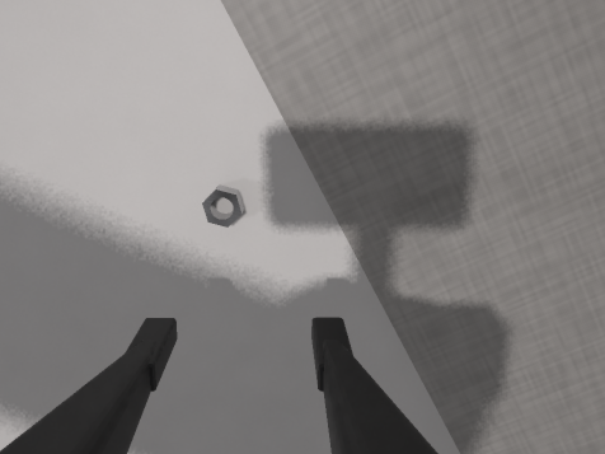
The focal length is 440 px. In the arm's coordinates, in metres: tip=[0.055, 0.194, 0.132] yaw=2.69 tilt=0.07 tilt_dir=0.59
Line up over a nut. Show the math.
Nut: pixel (220, 216)
Where the gripper would land: (259, 250)
Gap right in the picture ≈ -0.014 m
Gap up in the picture ≈ 0.015 m
Picture right, in the arm's axes = (cos(yaw), sin(yaw)) = (cos(2.69), sin(2.69)) = (-0.900, 0.436)
Picture up, in the arm's axes = (-sin(yaw), cos(yaw)) = (-0.436, -0.900)
Move = gap right × picture right + gap up × picture up = -0.014 × (-0.900, 0.436) + 0.015 × (-0.436, -0.900) = (0.006, -0.020) m
New position = tip + move = (0.055, 0.194) + (0.006, -0.020) = (0.061, 0.174) m
Distance to move = √(0.006² + (-0.020)²) = 0.021 m
Lined up before moving (within 0.02 m)? 0.021 ≥ 0.02, so no
